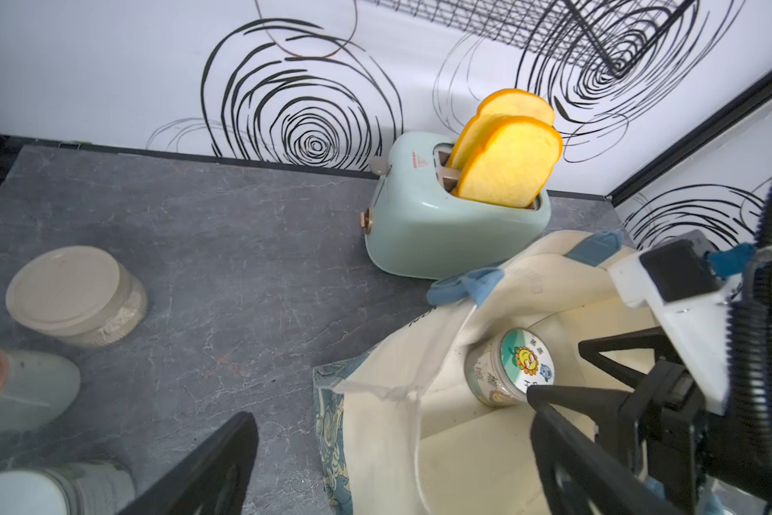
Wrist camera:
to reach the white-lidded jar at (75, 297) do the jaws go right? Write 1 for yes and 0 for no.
0

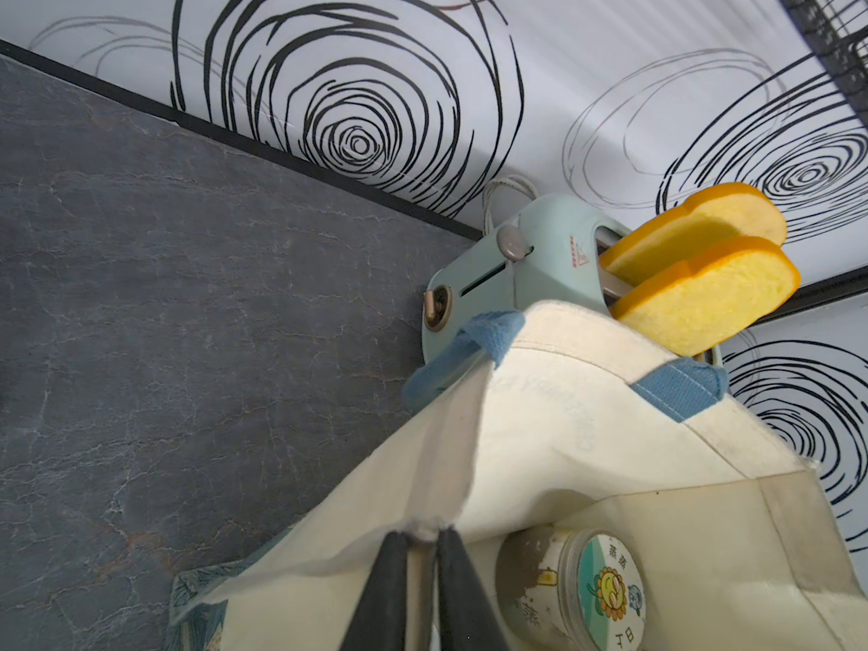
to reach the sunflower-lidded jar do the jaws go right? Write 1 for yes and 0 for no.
1

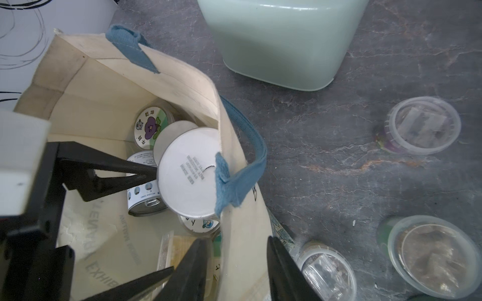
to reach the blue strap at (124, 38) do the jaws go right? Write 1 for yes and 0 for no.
0

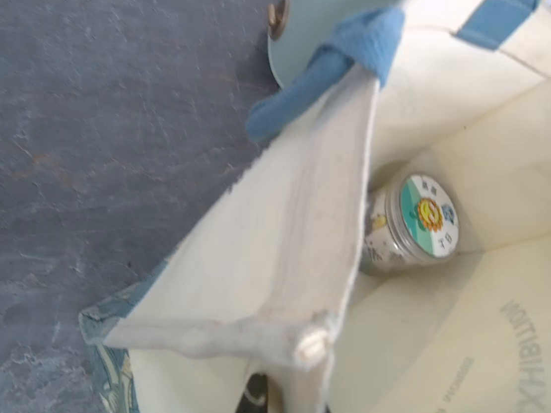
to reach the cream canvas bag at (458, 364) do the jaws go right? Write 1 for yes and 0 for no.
1

